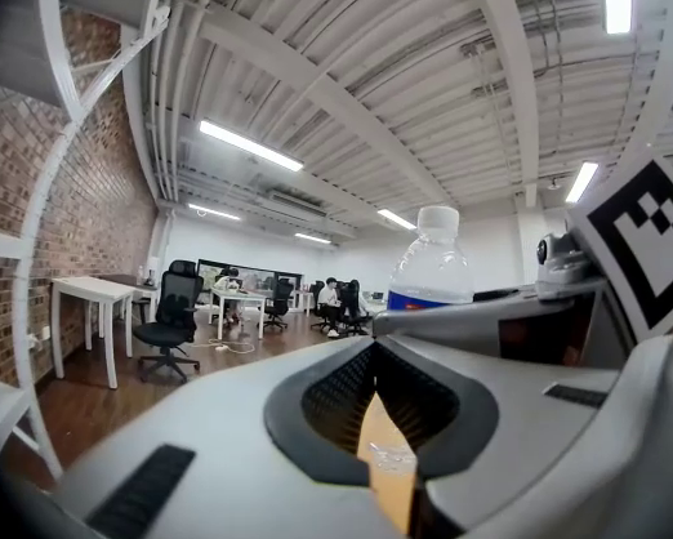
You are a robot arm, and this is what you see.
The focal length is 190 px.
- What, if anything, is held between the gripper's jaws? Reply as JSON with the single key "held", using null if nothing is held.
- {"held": null}
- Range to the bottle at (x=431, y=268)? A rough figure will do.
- In this image, the depth of the bottle at (x=431, y=268) is roughly 0.1 m.
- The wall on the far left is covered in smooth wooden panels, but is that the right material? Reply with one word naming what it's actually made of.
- Brick
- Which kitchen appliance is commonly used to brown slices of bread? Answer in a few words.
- A toaster
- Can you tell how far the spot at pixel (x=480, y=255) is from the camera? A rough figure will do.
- The camera sees the spot at pixel (x=480, y=255) at a depth of 3.3 m.
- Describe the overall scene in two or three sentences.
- A wide, distorted view shows an open office-like room with a brick wall on the left, white tables, black office chairs and a wooden-looking floor. A few people are seated in the background under long ceiling lights. In the foreground are grey gripper parts with black-lined jaws, with a clear, white-capped plastic bottle just beyond them.
